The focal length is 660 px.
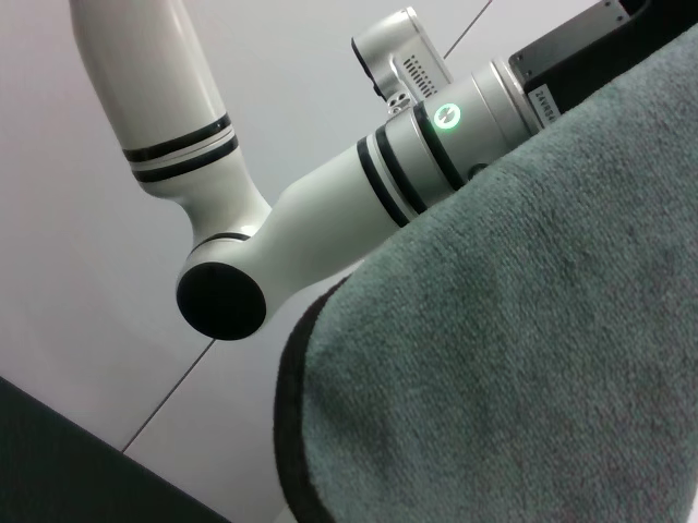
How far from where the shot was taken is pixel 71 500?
0.535m

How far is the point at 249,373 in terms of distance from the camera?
71.2 centimetres

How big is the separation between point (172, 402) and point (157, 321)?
8.9 cm

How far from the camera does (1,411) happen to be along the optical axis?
1.889 ft

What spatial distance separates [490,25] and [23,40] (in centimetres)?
46.6

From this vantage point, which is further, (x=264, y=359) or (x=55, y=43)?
(x=264, y=359)

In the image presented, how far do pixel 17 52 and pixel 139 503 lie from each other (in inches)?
16.67

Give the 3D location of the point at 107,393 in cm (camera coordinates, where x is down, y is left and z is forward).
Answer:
(13.2, 25.1, 67.2)

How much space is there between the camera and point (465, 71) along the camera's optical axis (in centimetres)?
72.4

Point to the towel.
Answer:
[514, 326]

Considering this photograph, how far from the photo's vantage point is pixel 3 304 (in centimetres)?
63.0

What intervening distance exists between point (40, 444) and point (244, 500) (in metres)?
0.242

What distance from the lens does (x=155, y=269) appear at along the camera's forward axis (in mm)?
665

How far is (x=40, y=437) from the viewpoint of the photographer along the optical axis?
0.585 m

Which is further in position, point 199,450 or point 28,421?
point 199,450

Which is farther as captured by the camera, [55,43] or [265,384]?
[265,384]

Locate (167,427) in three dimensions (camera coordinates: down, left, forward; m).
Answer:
(0.172, 0.198, 0.697)

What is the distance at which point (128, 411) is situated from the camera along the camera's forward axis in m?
0.681
